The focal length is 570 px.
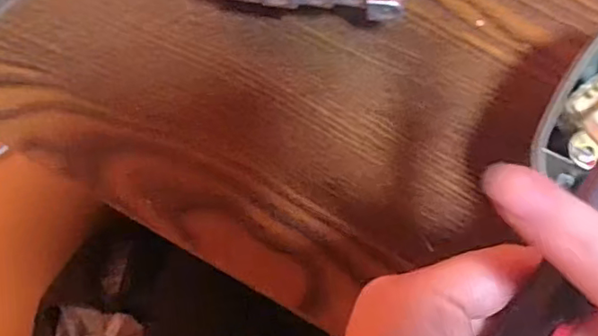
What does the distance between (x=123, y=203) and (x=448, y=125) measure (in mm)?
153

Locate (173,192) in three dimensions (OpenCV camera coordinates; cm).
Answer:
(-5.5, 1.1, 26.9)

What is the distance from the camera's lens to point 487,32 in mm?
279

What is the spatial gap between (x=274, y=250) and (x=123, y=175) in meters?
0.078

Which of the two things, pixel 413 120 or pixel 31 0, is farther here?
pixel 31 0

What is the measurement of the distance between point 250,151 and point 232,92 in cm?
3.2

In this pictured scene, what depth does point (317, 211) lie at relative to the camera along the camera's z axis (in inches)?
10.23

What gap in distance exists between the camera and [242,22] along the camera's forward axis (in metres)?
0.296

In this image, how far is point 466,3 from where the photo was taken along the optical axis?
0.285 meters

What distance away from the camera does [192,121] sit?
0.281 m

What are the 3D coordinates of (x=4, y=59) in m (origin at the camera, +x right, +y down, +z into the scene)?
(-0.143, -0.054, 0.298)

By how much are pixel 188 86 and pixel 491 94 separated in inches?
5.82

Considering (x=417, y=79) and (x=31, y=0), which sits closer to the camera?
(x=417, y=79)

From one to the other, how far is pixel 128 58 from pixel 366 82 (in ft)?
0.389

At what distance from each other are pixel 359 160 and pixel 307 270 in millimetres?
55

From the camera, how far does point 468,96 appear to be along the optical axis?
0.885ft

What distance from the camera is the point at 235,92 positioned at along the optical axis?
0.283 meters

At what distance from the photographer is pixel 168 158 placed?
0.275 metres

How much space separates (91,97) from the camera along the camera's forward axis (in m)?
0.286

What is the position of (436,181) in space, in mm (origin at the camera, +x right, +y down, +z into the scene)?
(64, 6, 258)

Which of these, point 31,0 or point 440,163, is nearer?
point 440,163
